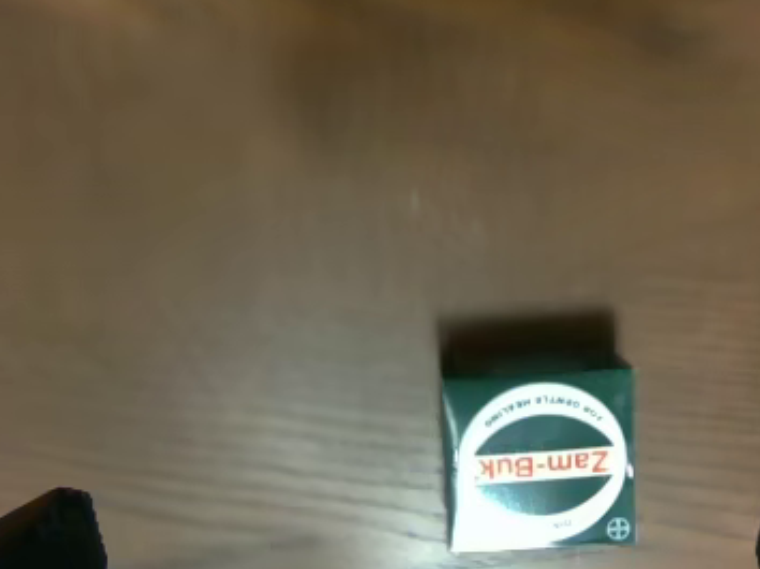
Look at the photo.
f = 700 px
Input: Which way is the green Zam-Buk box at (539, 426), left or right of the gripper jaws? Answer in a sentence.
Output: In this image, the green Zam-Buk box sits on the gripper's right.
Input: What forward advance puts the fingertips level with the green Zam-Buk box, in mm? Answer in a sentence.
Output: Measured along the approach axis, the fingertips are short of the green Zam-Buk box by 110 millimetres.
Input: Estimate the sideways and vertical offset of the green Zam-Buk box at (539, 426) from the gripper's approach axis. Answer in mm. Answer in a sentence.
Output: It's 42 millimetres to the right and 70 millimetres down in the gripper's frame.
